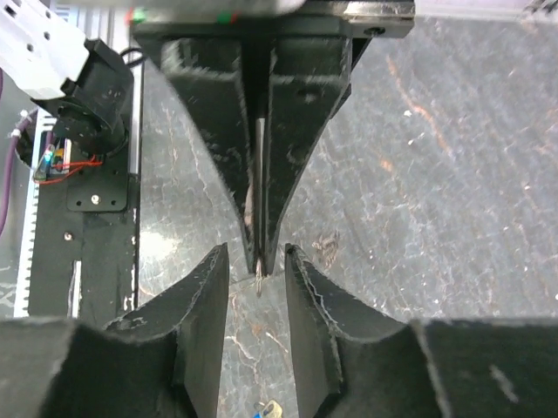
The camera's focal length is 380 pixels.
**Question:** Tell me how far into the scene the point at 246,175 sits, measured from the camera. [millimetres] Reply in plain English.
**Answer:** 147 millimetres.

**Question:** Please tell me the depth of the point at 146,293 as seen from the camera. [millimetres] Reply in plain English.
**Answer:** 430 millimetres or so.

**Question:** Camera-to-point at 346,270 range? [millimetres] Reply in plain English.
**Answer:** Somewhere near 481 millimetres.

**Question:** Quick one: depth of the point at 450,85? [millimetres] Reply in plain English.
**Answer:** Somewhere near 598 millimetres.

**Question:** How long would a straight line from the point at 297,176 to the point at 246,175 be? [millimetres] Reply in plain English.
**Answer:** Just about 20 millimetres.

